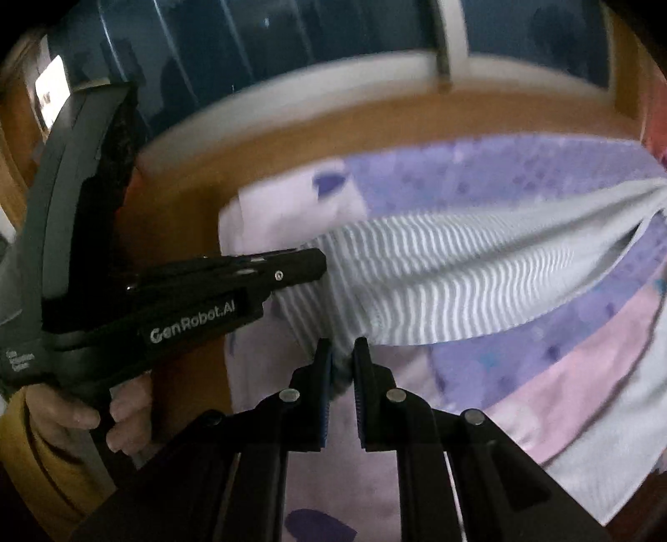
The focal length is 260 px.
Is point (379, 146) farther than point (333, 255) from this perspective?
Yes

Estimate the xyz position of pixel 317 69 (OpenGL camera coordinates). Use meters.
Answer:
(-0.029, 0.317, -0.281)

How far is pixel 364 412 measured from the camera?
8.0 centimetres

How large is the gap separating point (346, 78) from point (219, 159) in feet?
0.728

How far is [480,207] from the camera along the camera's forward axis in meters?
0.214

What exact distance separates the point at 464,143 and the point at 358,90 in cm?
17.6

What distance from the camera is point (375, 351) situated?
0.529 ft

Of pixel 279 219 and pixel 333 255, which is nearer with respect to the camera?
pixel 333 255

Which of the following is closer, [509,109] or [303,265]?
[303,265]

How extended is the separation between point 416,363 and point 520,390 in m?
0.073

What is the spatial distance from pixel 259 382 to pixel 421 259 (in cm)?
14.0

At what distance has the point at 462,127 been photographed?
10.28 inches

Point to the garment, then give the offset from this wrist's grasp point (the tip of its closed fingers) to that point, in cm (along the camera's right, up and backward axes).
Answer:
[458,275], offset (7.4, 4.1, -1.7)

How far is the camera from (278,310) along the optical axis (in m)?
0.186

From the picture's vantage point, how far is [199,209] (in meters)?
0.267

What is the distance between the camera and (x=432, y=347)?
152 mm

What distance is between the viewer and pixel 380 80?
0.300m

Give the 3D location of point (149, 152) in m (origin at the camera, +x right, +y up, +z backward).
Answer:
(-0.316, 0.219, -0.303)
